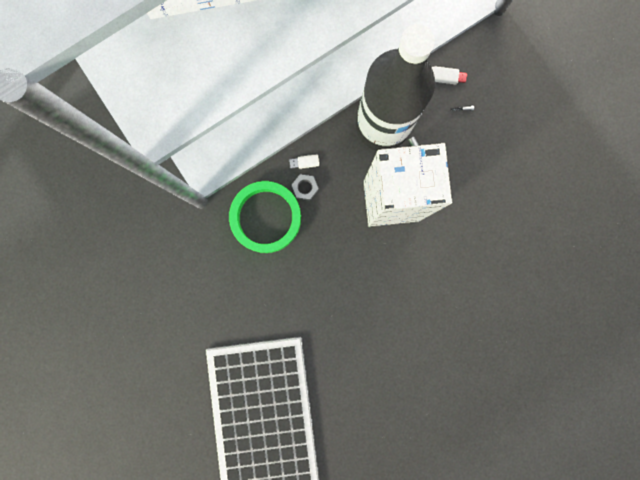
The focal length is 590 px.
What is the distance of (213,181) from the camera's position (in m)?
0.814

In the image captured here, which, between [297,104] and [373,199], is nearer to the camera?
[373,199]

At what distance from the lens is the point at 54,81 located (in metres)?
0.836

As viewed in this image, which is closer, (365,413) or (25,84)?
(25,84)

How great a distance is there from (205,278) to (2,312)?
285 mm

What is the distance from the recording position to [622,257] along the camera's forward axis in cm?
81.9

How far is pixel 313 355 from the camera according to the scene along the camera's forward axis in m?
0.812

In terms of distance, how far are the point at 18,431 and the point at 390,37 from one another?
75.0 cm

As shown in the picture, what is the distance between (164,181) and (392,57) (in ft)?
0.872

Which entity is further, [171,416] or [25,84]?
[171,416]

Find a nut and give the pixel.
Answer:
[303,179]

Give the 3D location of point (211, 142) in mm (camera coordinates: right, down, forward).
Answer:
(-151, -135, 817)

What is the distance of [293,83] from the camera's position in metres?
0.822

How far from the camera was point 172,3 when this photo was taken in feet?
1.840

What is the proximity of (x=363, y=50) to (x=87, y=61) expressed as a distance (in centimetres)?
39.3

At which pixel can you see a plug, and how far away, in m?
(448, 75), 0.825 m

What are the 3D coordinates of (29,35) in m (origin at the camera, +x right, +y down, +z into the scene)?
(-0.158, -0.111, 0.320)

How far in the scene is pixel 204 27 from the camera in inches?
22.57

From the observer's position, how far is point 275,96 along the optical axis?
2.692 feet
